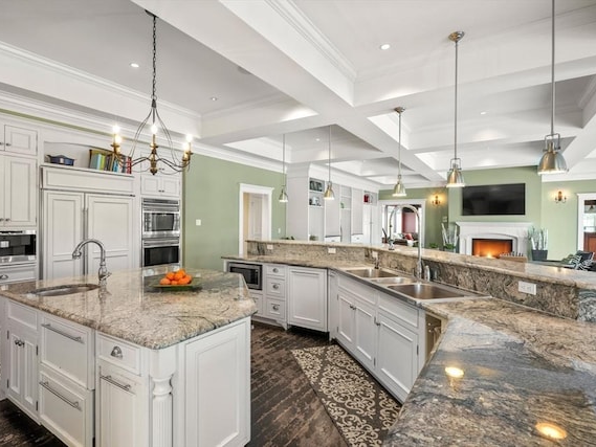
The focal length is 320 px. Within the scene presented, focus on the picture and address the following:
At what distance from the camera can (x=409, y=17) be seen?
2.42 meters

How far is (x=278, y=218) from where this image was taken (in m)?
7.41

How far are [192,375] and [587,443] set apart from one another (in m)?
1.42

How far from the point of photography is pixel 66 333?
1.72 metres

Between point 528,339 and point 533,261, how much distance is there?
6.46 meters

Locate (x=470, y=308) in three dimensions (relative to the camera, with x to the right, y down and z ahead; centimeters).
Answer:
(105, 52, 194)

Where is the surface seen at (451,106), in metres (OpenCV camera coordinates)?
(2.04, -1.55, 4.20)

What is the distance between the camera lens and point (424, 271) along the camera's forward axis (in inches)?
113

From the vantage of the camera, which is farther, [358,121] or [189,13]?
[358,121]

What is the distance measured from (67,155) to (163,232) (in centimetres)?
158

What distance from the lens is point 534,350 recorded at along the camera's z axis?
1.28 m

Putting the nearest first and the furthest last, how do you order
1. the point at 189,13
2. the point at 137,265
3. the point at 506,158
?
the point at 189,13
the point at 137,265
the point at 506,158

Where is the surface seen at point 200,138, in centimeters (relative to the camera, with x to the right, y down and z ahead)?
(-153, -133, 494)

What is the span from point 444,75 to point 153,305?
307 centimetres

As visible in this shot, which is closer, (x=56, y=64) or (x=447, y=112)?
(x=56, y=64)

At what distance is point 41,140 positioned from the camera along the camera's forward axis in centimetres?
366

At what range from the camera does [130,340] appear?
140 cm

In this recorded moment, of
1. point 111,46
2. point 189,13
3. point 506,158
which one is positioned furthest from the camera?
point 506,158

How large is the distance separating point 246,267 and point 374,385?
2.27 m

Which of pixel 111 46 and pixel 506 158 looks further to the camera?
pixel 506 158

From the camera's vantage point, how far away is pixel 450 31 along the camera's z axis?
8.55ft

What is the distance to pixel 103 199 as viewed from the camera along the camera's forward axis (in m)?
4.10

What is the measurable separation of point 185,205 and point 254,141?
6.10 ft
